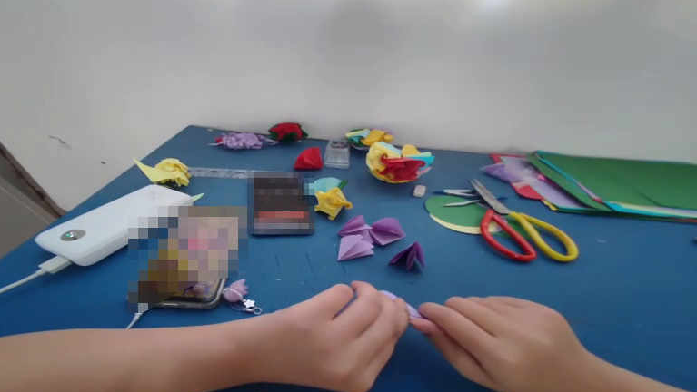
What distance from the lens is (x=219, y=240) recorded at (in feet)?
0.97

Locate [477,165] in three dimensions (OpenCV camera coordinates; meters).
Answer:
(0.238, -0.071, 0.600)

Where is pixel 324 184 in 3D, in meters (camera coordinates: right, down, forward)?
(-0.034, -0.021, 0.400)

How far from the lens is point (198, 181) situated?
414mm

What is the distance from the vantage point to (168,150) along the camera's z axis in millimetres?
494

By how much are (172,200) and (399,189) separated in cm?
32.7

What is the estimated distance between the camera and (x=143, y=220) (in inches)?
10.80

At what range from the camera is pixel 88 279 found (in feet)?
0.71

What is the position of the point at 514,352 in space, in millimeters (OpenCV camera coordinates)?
(97, 122, 172)

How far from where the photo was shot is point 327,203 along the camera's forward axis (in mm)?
369

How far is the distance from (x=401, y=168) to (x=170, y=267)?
344 millimetres

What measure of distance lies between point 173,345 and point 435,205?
0.39 metres

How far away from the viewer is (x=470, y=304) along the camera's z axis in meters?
0.21

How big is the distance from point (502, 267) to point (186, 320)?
0.34m

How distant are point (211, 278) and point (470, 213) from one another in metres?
0.36

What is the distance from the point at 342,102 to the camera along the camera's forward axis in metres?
0.65

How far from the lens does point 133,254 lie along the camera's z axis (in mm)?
249

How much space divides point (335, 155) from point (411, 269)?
1.085ft
